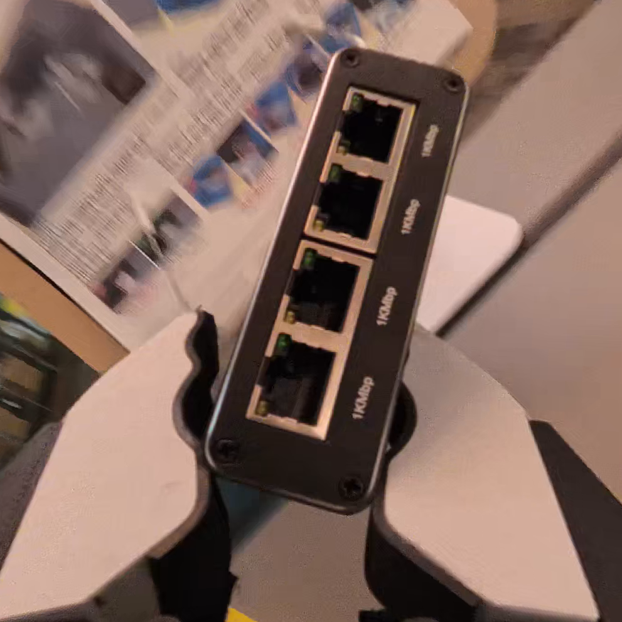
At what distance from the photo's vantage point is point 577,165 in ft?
1.300

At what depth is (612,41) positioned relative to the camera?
1.518 feet

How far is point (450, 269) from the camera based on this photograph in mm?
417

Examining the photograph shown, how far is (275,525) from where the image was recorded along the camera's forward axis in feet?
1.238

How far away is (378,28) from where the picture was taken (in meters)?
0.310

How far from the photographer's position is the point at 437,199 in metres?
0.092

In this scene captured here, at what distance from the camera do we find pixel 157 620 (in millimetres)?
57

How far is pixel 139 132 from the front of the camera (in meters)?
0.310

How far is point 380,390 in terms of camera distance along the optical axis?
8.1 centimetres
